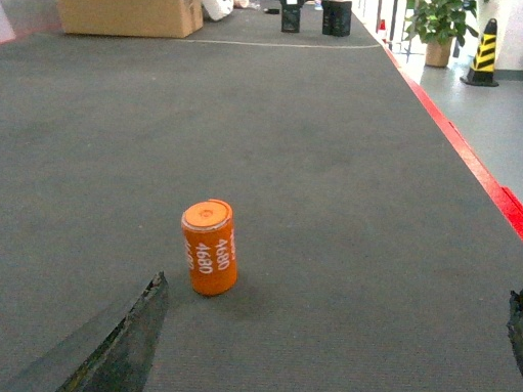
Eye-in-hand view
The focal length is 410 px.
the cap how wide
~39 millimeters
